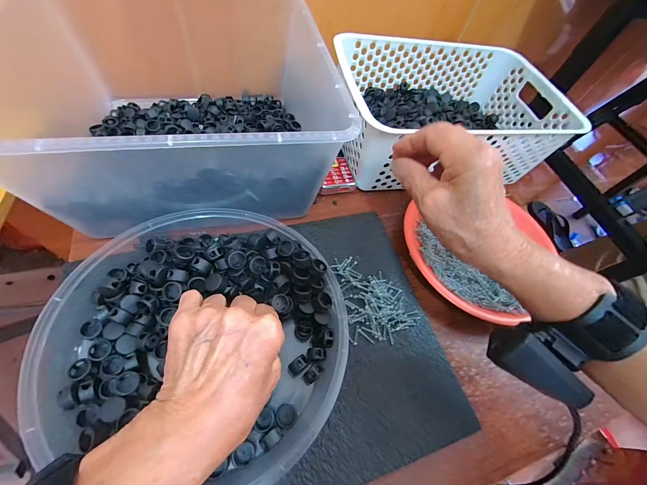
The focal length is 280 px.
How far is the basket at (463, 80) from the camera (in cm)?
40.6
